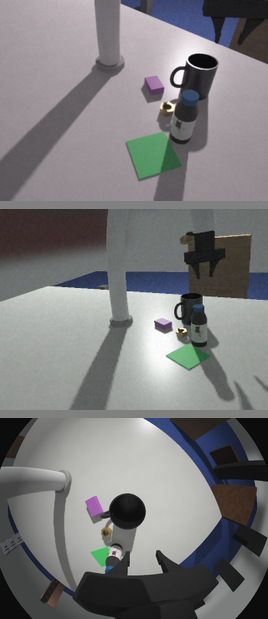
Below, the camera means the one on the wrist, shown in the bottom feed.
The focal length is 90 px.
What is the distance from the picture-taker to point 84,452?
21.3 centimetres

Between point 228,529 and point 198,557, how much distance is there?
1132 millimetres

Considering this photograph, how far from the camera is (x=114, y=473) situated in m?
0.24

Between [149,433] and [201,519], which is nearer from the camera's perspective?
[149,433]

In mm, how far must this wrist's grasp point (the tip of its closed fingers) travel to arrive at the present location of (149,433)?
348

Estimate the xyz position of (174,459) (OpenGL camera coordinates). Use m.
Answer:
(0.132, 0.192, -0.228)

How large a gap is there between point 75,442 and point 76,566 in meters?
0.56

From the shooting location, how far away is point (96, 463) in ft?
0.75

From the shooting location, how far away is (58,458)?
0.671ft

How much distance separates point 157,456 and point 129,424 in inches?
6.55

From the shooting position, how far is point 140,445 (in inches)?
8.45

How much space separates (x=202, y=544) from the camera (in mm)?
1322

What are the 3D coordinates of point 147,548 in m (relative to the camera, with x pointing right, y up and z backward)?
(0.052, -0.111, -0.313)

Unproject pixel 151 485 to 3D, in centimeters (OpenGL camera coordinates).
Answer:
(5.1, 10.1, -25.2)

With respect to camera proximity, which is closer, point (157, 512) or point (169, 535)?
point (157, 512)

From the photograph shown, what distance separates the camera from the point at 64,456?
206 mm

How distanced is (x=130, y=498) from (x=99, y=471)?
0.13 metres

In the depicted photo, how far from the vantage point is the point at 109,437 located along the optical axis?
200 millimetres

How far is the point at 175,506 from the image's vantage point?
0.893 ft

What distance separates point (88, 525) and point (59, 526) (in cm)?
15.8

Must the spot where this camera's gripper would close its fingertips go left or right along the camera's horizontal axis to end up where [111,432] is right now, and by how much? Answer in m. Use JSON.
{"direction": "left", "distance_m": 0.090}

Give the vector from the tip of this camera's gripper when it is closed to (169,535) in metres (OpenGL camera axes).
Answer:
(0.115, -0.010, -0.178)

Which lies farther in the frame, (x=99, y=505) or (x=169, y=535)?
(x=169, y=535)

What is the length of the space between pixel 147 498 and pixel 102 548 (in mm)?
241
